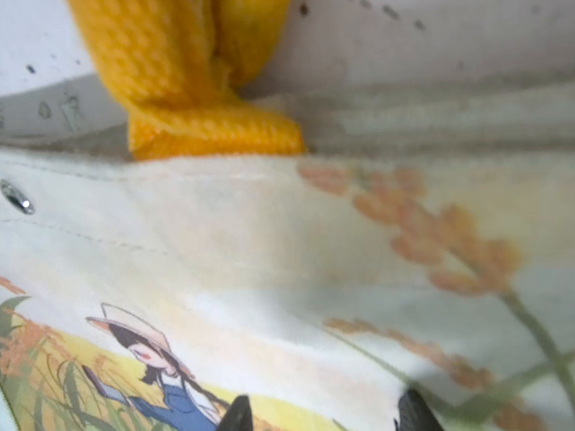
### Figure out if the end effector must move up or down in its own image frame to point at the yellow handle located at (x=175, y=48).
up

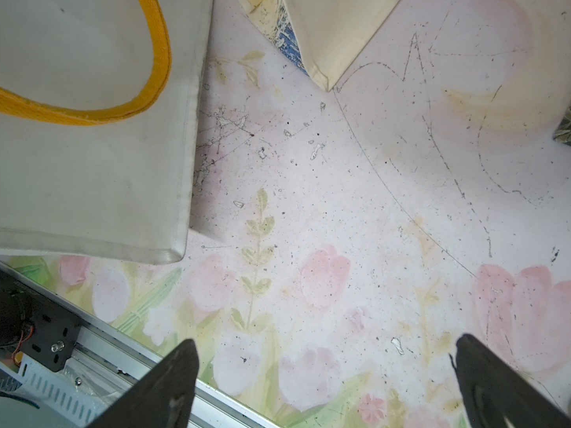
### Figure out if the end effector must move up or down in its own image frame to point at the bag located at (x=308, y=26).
up

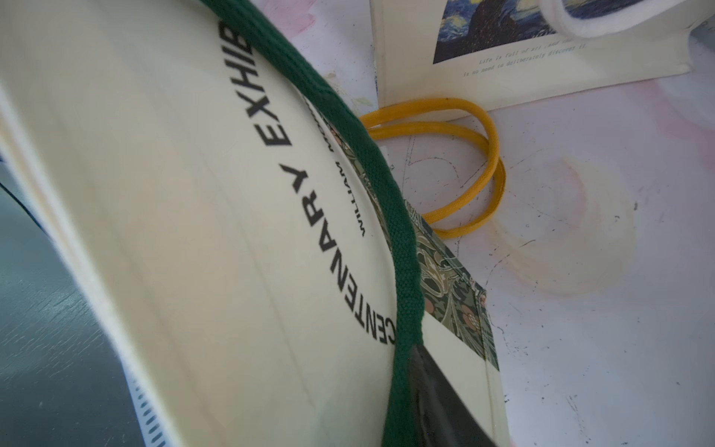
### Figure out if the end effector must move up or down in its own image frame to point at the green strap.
up

